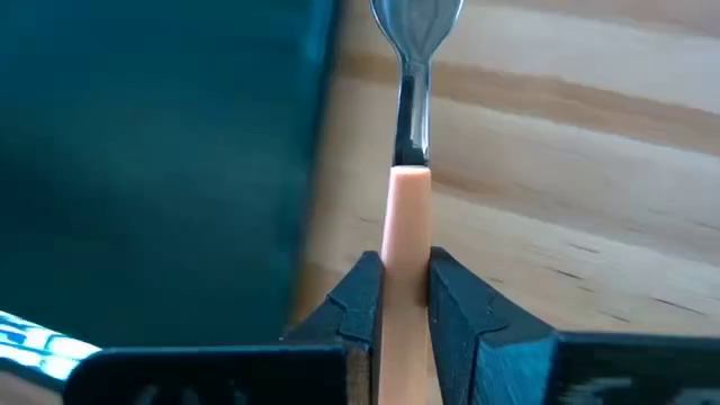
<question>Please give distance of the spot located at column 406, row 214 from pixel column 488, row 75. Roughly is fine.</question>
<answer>11 cm</answer>
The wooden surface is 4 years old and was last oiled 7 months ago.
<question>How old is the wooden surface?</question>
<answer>4 years old</answer>
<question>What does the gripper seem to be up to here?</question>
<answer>It seems to be picking up or moving a metal utensil with a peach-coloured handle.</answer>
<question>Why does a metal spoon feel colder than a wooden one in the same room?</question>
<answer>Metal conducts heat away from your hand faster than wood does.</answer>
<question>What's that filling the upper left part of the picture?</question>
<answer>It's a large, smooth, dark teal surface with a straight edge.</answer>
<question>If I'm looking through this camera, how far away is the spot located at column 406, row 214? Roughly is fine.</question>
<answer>9 cm</answer>
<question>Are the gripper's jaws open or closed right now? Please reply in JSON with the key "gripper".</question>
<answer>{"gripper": "closed"}</answer>
